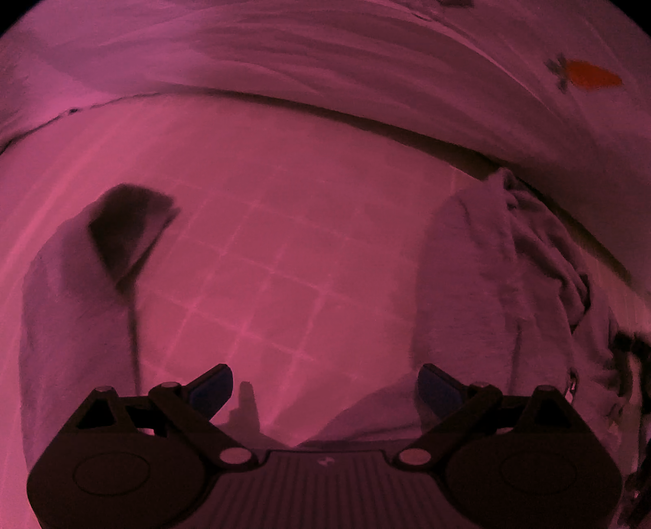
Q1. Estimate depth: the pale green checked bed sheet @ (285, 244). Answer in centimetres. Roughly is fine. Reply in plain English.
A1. Its depth is about 20 cm.

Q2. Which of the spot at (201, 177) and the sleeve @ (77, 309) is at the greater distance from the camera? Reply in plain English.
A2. Farther: the spot at (201, 177)

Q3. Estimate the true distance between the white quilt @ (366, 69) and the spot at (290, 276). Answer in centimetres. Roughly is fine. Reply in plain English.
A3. Close to 18 cm.

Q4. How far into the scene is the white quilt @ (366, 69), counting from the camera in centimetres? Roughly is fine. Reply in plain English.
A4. Close to 20 cm.

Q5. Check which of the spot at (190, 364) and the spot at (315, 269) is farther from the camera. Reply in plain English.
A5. My answer is the spot at (315, 269).

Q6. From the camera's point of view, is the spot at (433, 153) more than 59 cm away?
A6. no

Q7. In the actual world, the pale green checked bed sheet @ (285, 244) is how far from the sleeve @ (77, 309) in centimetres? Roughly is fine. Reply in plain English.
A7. That's roughly 16 cm.

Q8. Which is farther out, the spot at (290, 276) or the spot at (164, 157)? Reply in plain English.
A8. It's the spot at (164, 157).

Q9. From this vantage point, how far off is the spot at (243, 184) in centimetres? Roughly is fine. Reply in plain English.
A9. The depth is 22 cm.

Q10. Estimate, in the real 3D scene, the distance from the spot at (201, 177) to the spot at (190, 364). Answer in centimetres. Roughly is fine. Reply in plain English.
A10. About 15 cm.

